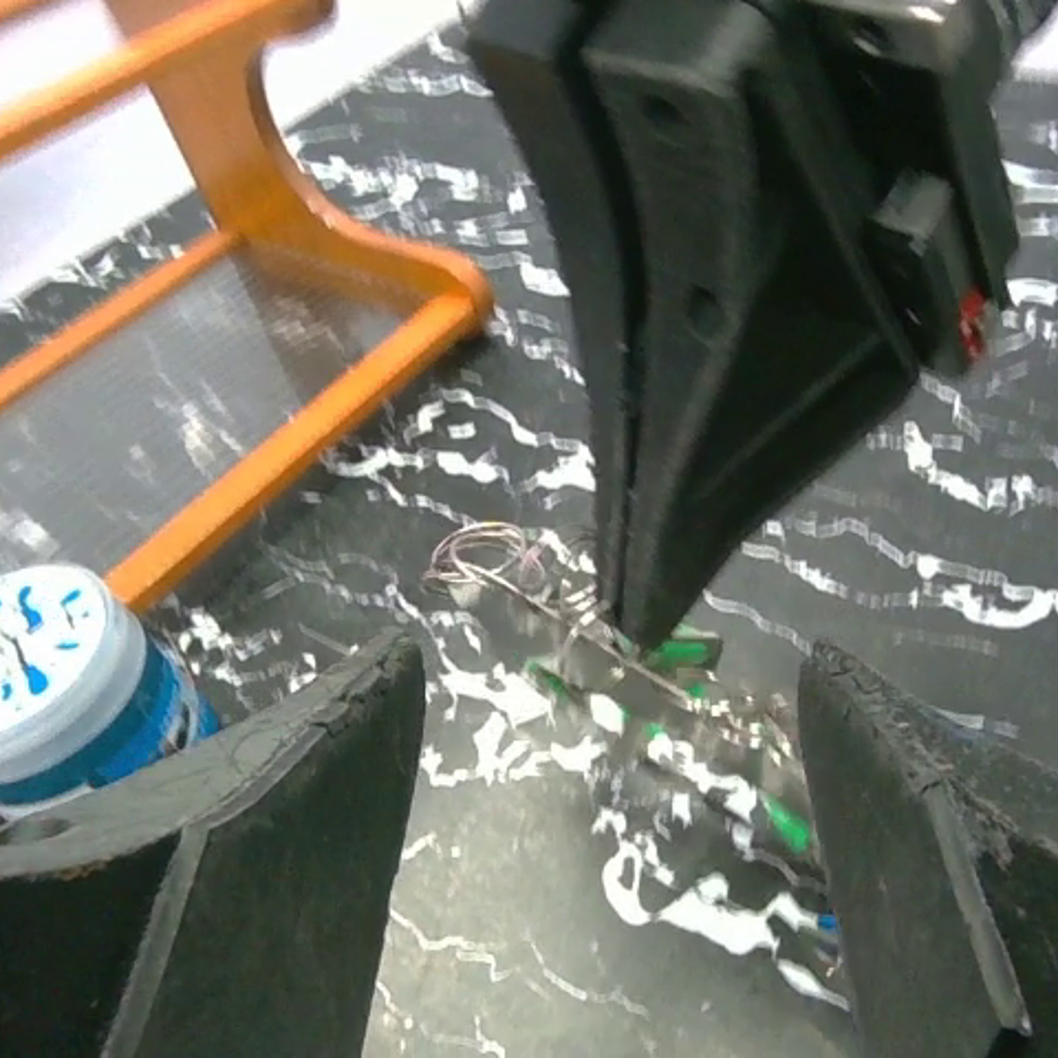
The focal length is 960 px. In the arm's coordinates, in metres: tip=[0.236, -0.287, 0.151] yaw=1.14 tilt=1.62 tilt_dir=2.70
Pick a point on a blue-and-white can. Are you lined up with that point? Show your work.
Blue-and-white can: at (40, 699)
Where the gripper would land, going straight down: (681, 963)
Offset right in the image ~ -0.163 m
Offset up in the image ~ 0.051 m
Image right, in the arm's axes = (cos(yaw), sin(yaw)) = (cos(1.14), sin(1.14)) = (0.418, 0.909)
Image up, in the arm's axes = (-sin(yaw), cos(yaw)) = (-0.909, 0.418)
Move = offset right * image right + offset up * image up = -0.163 * (0.418, 0.909) + 0.051 * (-0.909, 0.418) = (-0.114, -0.127) m
New position = tip + move = (0.236, -0.287) + (-0.114, -0.127) = (0.122, -0.414) m
Length of the move = sqrt((-0.114)**2 + (-0.127)**2) = 0.171 m
Lined up (within 0.02 m)? 0.171 >= 0.02, so no
